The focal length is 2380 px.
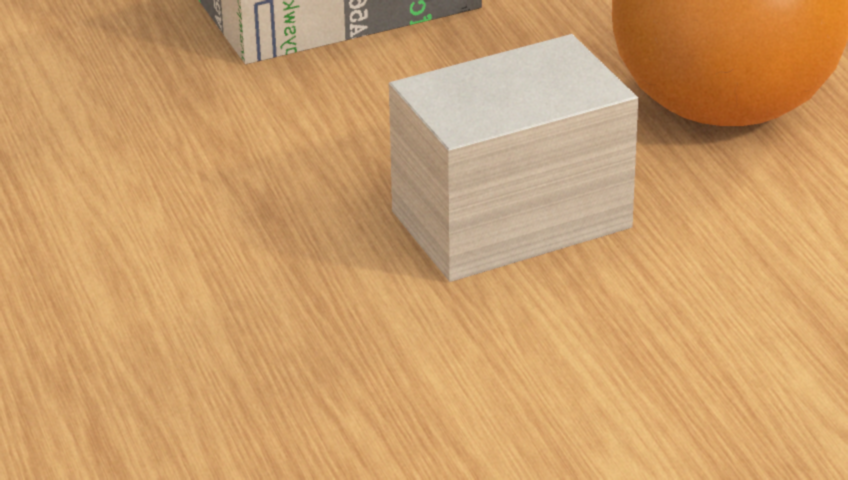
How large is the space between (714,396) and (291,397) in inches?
5.06

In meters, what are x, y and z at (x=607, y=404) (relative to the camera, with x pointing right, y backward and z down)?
(0.056, -0.720, 0.050)

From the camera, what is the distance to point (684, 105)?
0.819 metres

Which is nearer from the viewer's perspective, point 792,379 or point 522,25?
point 792,379

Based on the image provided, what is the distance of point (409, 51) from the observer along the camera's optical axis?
88.8 cm

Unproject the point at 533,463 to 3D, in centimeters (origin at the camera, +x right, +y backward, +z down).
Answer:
(3.2, -69.9, 6.6)

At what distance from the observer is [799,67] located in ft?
2.639

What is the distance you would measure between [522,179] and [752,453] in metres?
0.121

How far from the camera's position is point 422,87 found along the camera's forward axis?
2.526ft

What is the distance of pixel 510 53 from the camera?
2.579 ft

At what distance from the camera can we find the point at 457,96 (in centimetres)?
76.5

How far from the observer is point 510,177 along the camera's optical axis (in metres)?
0.758

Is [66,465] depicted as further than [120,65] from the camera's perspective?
No

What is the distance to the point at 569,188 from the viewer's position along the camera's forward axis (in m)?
0.772

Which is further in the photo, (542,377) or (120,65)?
(120,65)

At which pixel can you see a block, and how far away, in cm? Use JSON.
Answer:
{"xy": [512, 155], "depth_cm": 75.3}

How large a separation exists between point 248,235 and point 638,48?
0.148 metres

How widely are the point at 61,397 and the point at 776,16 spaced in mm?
268
